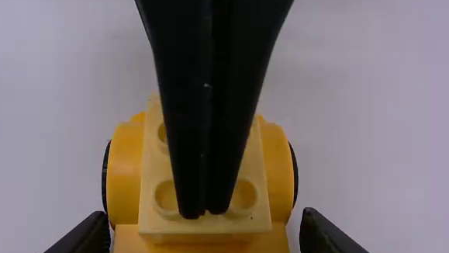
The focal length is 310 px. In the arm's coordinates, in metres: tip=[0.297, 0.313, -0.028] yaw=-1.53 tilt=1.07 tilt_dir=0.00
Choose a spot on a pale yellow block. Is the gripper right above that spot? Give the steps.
Pale yellow block: at (205, 227)
Spot straight below the gripper: (203, 229)
Error right in the image: about -0.001 m
Error up in the image: about -0.006 m
Image right, in the arm's axes = (cos(yaw), sin(yaw)) = (cos(-1.53), sin(-1.53)) = (0.041, -0.999)
Image up, in the arm's axes = (-sin(yaw), cos(yaw)) = (0.999, 0.041)
Move = error right * image right + error up * image up = -0.001 * (0.041, -0.999) + (-0.006) * (0.999, 0.041) = (-0.006, 0.001) m
Target = tip + move = (0.297, 0.313) + (-0.006, 0.001) = (0.291, 0.314) m
Distance to move = sqrt((-0.006)^2 + 0.001^2) = 0.006 m
Lined up (within 0.02 m)? 0.006 < 0.02, so yes
